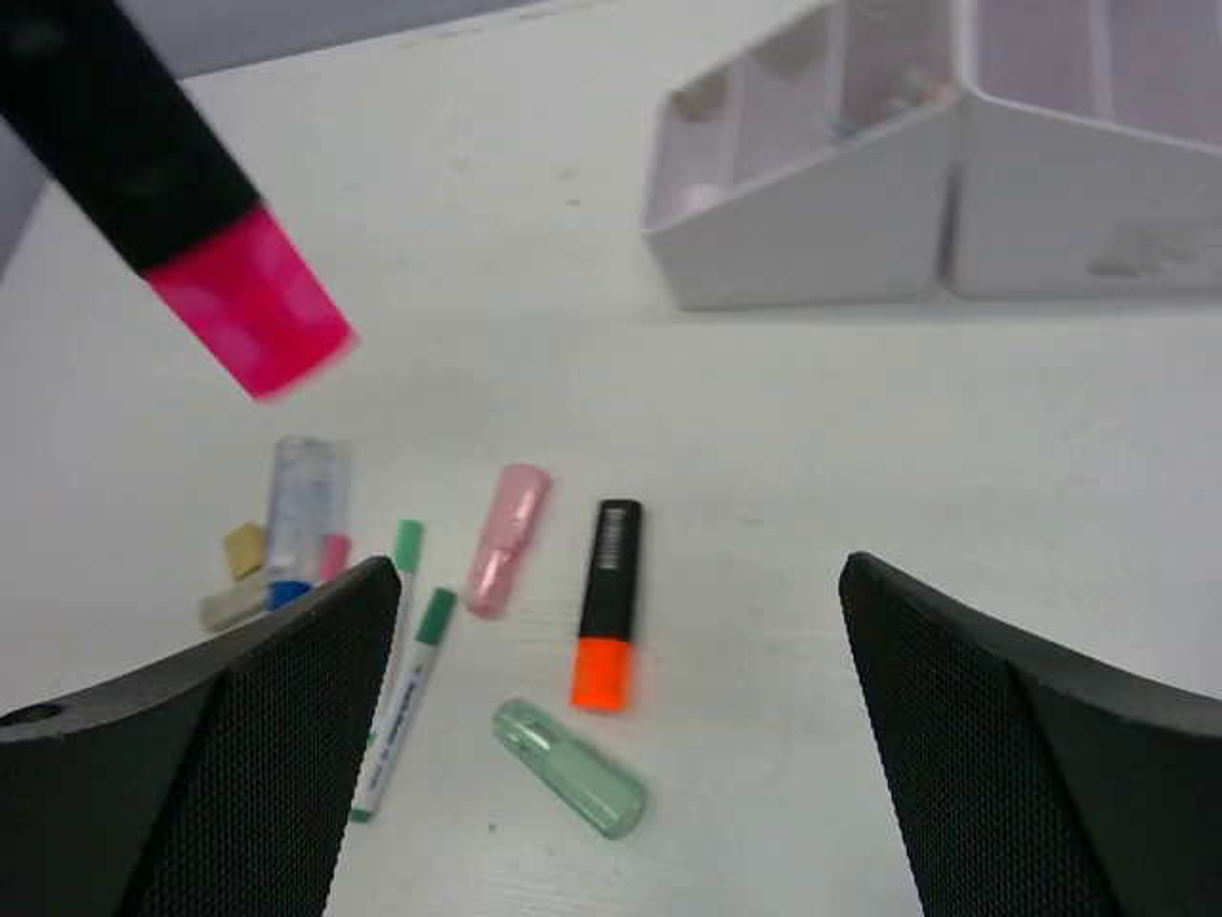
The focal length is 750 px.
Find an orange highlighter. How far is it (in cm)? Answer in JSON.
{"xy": [608, 616], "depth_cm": 36.2}
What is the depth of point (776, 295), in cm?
40.5
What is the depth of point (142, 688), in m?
0.09
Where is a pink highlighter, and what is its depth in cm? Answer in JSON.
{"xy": [191, 211], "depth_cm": 13.3}
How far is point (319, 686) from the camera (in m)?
0.11
